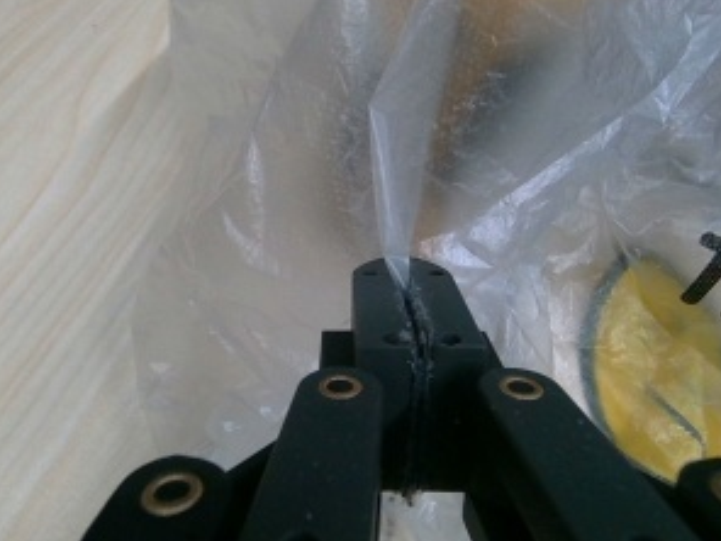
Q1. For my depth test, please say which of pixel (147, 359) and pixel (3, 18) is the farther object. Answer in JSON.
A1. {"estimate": "pixel (3, 18)"}

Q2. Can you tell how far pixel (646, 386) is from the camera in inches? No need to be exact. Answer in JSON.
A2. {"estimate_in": 8}

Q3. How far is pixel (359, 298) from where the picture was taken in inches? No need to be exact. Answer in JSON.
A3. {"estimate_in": 4}

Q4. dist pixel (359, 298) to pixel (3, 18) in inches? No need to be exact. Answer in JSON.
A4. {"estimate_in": 10}

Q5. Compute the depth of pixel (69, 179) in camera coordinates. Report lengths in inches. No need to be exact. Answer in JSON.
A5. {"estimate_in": 8}

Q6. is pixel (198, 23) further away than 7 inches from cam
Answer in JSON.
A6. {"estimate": true}

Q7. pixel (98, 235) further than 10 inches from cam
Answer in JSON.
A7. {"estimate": false}

